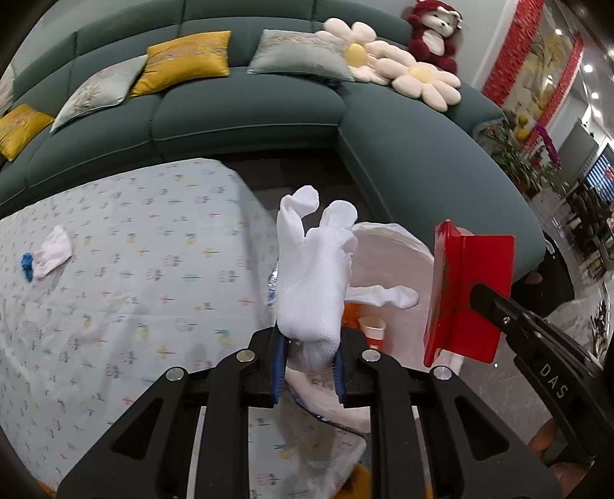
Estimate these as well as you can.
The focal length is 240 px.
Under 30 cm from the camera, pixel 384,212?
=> no
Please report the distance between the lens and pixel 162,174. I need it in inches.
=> about 13.5 in
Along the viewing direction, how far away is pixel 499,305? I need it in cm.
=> about 11.0 cm
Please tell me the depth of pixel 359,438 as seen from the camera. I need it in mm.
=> about 274 mm
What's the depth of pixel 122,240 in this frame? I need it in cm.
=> about 26.2 cm
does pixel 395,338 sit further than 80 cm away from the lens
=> no
